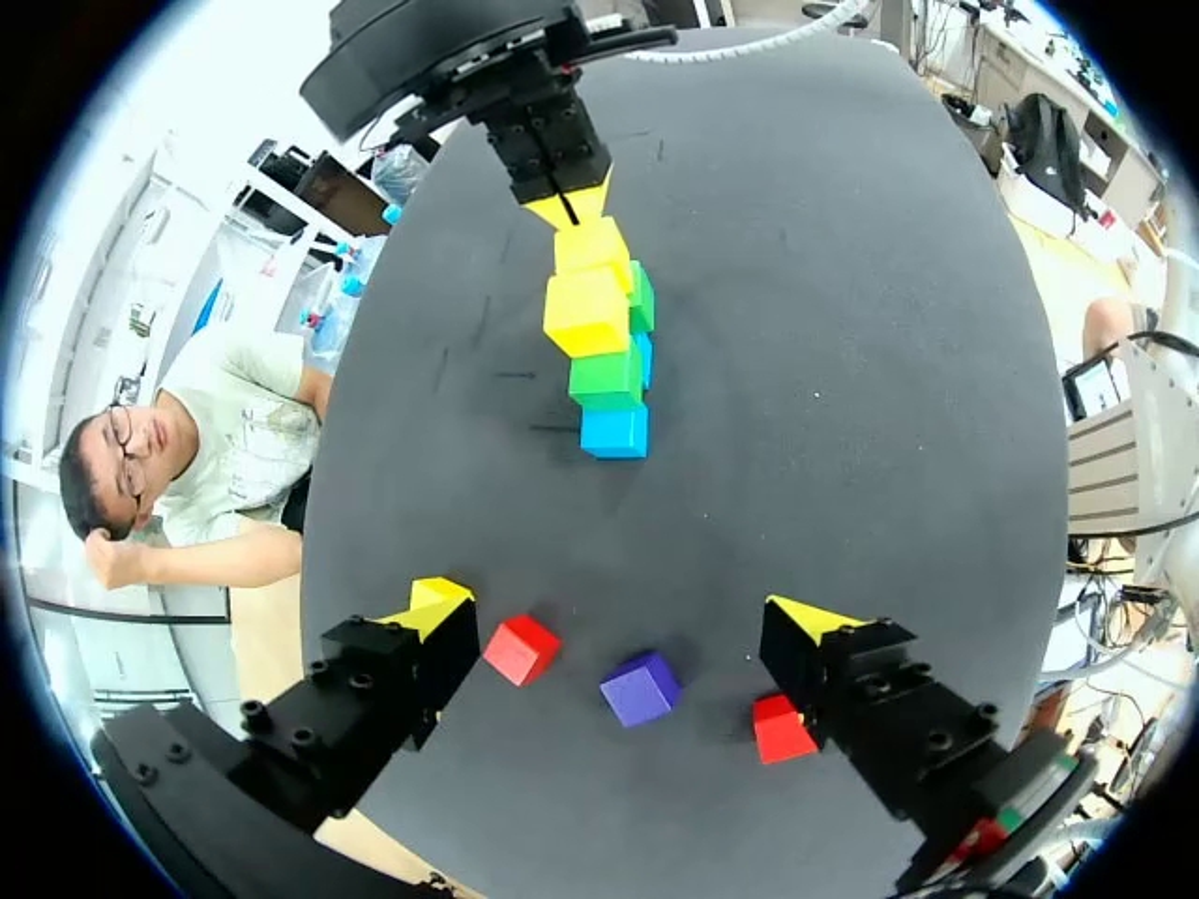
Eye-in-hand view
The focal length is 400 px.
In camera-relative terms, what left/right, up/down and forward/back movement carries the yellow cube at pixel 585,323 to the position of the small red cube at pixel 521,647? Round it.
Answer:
Left by 2 in, down by 6 in, forward by 2 in
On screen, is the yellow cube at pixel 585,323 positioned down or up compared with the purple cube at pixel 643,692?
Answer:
Up
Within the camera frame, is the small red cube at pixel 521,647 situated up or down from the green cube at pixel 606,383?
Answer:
Down
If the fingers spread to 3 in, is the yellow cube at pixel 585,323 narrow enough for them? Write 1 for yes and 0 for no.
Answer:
1
